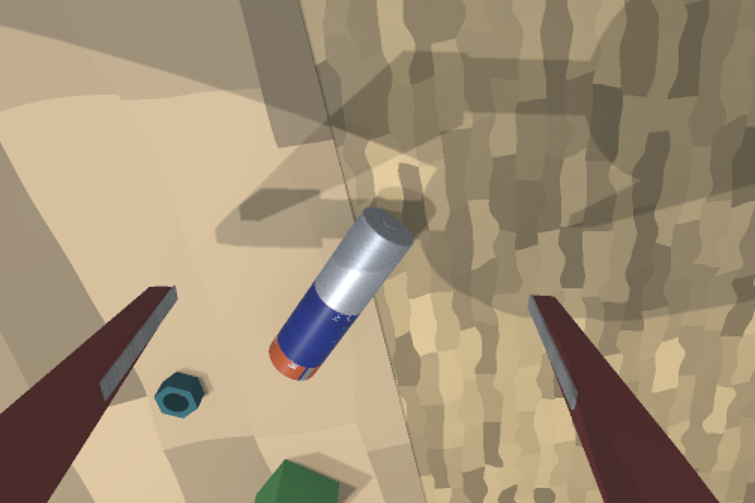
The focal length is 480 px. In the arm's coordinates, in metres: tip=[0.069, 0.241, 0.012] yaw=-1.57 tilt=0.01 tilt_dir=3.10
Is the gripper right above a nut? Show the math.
Nut: at (177, 401)
Spot straight below the gripper: (356, 273)
Error right in the picture ≈ -0.079 m
Error up in the picture ≈ -0.079 m
Picture right, in the arm's axes = (cos(yaw), sin(yaw)) = (cos(-1.57), sin(-1.57)) = (0.001, -1.000)
Picture up, in the arm's axes = (-sin(yaw), cos(yaw)) = (1.000, 0.001)
Move = error right × picture right + error up × picture up = -0.079 × (0.001, -1.000) + (-0.079) × (1.000, 0.001) = (-0.079, 0.079) m
Target = tip + move = (0.069, 0.241) + (-0.079, 0.079) = (-0.010, 0.320) m
Distance to move = √((-0.079)² + 0.079²) = 0.112 m
Lined up (within 0.02 m)? 0.112 ≥ 0.02, so no
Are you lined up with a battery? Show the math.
Battery: at (339, 293)
Spot straight below the gripper: (356, 273)
Error right in the picture ≈ -0.006 m
Error up in the picture ≈ -0.008 m
Picture right, in the arm's axes = (cos(yaw), sin(yaw)) = (cos(-1.57), sin(-1.57)) = (0.001, -1.000)
Picture up, in the arm's axes = (-sin(yaw), cos(yaw)) = (1.000, 0.001)
Move = error right × picture right + error up × picture up = -0.006 × (0.001, -1.000) + (-0.008) × (1.000, 0.001) = (-0.008, 0.006) m
Target = tip + move = (0.069, 0.241) + (-0.008, 0.006) = (0.061, 0.247) m
Distance to move = √((-0.008)² + 0.006²) = 0.010 m
Lined up (within 0.02 m)? 0.010 < 0.02, so yes
